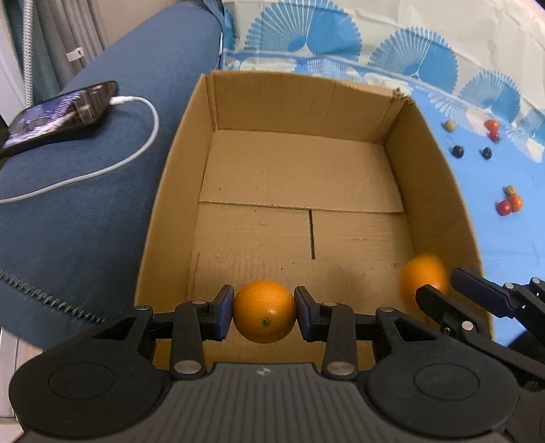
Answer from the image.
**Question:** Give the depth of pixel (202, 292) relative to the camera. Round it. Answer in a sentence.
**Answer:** From the viewpoint of this photo, pixel (202, 292) is 26 centimetres away.

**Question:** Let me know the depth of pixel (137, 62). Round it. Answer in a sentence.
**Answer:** The distance between the camera and pixel (137, 62) comes out to 27 centimetres.

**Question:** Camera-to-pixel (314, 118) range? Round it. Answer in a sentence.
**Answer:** The camera is separated from pixel (314, 118) by 35 centimetres.

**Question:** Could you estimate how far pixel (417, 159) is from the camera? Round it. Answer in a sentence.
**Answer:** In camera coordinates, pixel (417, 159) has a depth of 29 centimetres.

